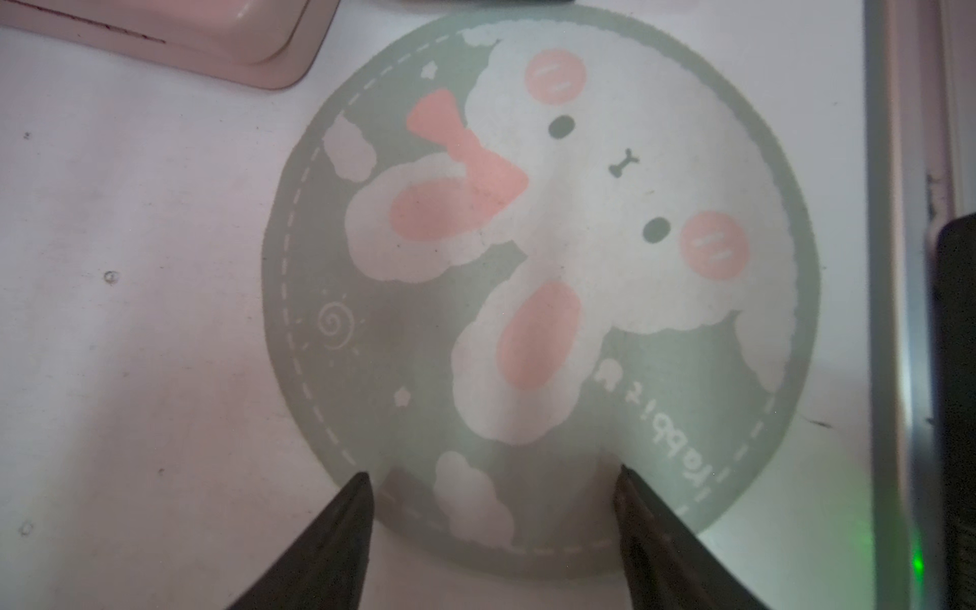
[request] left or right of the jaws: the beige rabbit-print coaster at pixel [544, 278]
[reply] Right
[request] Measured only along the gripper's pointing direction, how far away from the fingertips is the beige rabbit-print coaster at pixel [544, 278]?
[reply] Around 3.6 cm
